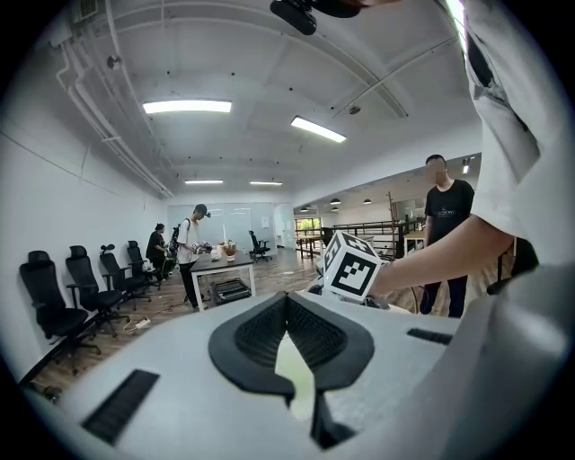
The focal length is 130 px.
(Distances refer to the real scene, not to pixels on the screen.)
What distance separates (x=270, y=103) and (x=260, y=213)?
391.7cm

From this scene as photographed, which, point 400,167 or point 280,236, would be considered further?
point 280,236

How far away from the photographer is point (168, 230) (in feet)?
12.879

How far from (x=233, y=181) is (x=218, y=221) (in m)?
1.694

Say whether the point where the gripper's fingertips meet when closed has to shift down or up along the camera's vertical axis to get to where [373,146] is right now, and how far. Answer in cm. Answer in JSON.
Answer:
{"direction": "up", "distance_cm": 212.1}

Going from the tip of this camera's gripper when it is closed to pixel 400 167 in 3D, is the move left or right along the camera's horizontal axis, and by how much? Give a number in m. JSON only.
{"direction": "right", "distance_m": 2.537}

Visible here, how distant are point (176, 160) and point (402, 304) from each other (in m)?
6.229

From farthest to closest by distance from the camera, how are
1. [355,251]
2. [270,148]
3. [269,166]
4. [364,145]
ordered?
[269,166], [270,148], [364,145], [355,251]

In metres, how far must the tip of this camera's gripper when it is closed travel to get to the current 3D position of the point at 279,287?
2.674

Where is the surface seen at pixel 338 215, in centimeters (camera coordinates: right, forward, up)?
(213.2, 544.1, 54.5)

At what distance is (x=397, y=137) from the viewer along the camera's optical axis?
7.291ft

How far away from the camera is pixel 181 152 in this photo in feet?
9.871

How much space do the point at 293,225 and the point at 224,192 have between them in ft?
9.923

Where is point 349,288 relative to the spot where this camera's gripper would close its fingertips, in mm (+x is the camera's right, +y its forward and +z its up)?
(76, 54, -28)

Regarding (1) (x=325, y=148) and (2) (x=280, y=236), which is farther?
(2) (x=280, y=236)

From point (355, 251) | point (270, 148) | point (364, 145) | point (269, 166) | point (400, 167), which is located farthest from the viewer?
point (269, 166)

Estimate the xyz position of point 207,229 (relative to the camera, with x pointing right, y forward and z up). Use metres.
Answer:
(-2.955, 4.598, -0.050)

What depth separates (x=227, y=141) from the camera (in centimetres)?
309.7

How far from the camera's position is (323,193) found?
4576mm

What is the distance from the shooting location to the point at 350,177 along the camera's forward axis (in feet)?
11.798

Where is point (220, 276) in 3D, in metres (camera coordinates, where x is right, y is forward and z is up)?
(-1.731, 3.222, -1.255)

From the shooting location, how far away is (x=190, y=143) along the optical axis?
2759 millimetres

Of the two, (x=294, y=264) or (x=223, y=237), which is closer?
(x=294, y=264)

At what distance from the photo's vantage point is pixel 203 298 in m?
2.099

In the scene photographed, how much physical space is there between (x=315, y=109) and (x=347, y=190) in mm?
2372

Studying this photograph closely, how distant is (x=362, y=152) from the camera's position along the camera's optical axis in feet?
10.188

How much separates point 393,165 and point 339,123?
1618mm
